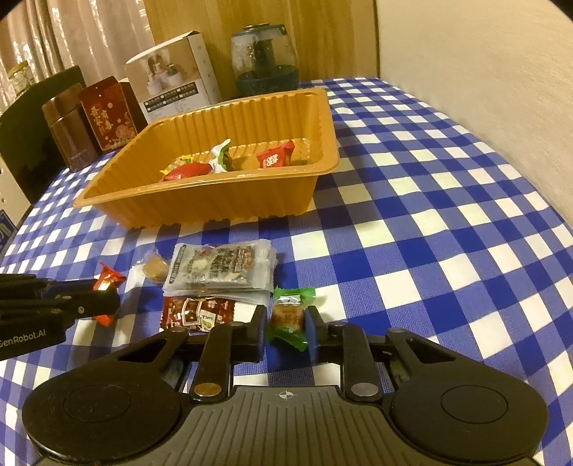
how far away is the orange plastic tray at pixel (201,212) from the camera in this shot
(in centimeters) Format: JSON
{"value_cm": 24}

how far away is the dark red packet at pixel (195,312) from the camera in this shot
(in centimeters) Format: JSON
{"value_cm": 17}

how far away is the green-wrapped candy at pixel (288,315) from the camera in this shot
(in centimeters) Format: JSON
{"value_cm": 13}

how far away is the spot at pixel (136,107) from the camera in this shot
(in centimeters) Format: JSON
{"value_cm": 45}

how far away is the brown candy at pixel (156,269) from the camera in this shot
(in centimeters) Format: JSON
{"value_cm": 21}

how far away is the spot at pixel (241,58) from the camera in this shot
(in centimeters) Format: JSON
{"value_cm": 40}

